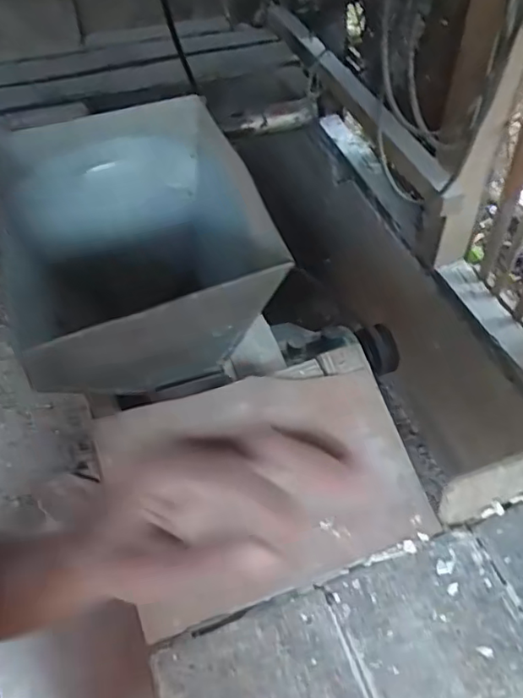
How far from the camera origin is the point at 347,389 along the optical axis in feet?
2.129

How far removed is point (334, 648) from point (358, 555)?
9.0cm

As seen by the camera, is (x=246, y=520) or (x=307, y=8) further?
(x=307, y=8)

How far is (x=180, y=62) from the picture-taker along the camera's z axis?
2.037 metres

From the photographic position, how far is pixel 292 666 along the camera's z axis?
0.515 m

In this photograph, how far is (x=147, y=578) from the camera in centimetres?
27.1

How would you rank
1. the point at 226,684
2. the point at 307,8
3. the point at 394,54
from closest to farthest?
the point at 226,684, the point at 394,54, the point at 307,8

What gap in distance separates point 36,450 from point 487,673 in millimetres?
1454

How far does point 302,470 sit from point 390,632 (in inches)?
6.78

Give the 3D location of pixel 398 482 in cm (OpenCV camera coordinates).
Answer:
(14.7, 14.3, 61.6)

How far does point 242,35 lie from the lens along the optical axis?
2.155m

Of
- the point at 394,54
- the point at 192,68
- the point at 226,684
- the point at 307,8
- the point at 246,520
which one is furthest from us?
the point at 192,68

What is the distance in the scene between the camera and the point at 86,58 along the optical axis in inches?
82.61

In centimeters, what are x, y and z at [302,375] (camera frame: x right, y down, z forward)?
(4.6, 3.0, 64.9)

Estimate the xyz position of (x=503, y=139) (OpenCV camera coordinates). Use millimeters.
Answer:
(475, -411, 1138)

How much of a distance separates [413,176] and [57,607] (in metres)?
1.292

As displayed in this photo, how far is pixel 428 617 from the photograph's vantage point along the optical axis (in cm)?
54.4

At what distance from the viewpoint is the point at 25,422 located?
176.5 centimetres

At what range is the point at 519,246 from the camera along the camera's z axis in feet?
3.985

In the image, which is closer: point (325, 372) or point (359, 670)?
point (359, 670)

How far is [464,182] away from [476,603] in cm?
83.5

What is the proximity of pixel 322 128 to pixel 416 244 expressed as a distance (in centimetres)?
51.9
